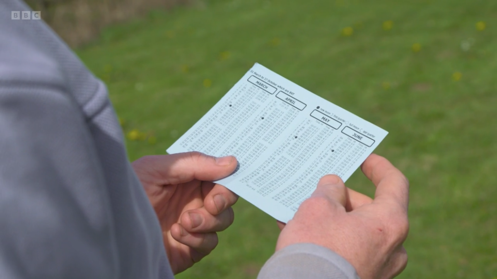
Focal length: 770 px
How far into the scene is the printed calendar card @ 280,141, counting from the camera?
56.1 cm
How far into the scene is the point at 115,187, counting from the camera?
36.5 cm
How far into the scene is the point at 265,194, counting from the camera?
53.1 cm
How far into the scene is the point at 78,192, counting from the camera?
34.7 cm
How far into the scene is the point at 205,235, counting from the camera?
59.8 cm
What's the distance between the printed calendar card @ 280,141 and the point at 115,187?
21.5 cm
